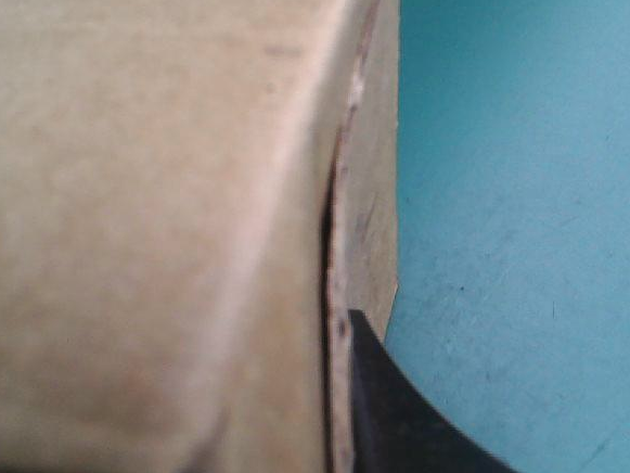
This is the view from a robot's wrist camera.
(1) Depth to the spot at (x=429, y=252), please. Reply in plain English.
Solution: I'd estimate 25.4 centimeters.
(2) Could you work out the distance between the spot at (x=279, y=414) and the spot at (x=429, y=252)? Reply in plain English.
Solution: It comes to 19.2 centimeters.
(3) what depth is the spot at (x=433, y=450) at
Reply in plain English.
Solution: Depth: 7.0 centimeters.
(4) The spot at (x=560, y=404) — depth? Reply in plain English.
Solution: The depth is 22.4 centimeters.
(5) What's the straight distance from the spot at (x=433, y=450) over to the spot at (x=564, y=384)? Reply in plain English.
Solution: About 18.2 centimeters apart.
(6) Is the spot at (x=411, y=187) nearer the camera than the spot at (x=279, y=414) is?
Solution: No
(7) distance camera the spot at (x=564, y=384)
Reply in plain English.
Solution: Roughly 22.6 centimeters.
